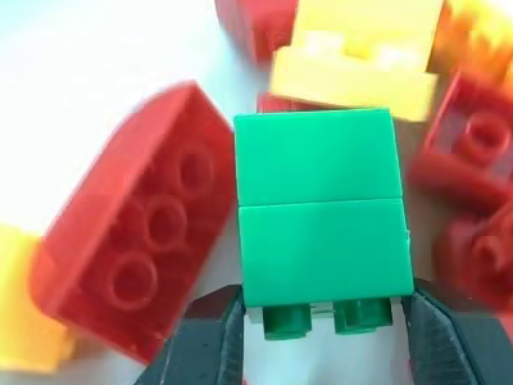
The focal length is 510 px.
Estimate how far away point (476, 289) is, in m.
0.119
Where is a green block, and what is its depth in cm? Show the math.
Position in the image: (298, 157)
Edge pixels: (236, 161), (397, 151)
Apparent size = √((397 − 236)² + (161 − 151)²) = 161 px
Actual size ≈ 3.0 cm
Depth = focal length × actual size ÷ apparent size = 510 × 3.0 ÷ 161 = 9.5 cm
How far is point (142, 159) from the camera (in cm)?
10.4
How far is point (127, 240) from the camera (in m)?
0.104
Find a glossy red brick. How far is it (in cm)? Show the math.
Position in the image: (121, 257)
Edge pixels: (85, 330), (203, 94)
Apparent size = √((203 − 85)² + (330 − 94)²) = 264 px
Actual size ≈ 5.7 cm
Depth = focal length × actual size ÷ apparent size = 510 × 5.7 ÷ 264 = 11.0 cm
